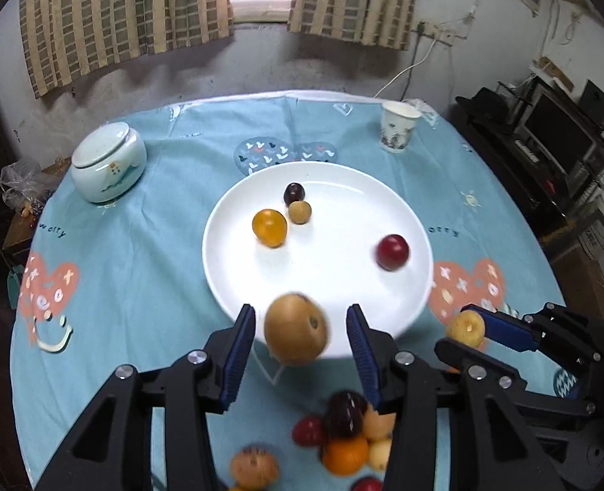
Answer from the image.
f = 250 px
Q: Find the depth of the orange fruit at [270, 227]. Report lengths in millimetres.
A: 265
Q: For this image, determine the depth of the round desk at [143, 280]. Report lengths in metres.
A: 0.247
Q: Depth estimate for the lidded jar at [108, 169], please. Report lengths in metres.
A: 0.266
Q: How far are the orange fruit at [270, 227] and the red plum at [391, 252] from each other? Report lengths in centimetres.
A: 13.2
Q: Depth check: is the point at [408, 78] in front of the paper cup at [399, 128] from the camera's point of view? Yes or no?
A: no
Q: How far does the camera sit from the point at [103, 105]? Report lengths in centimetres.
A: 69.5
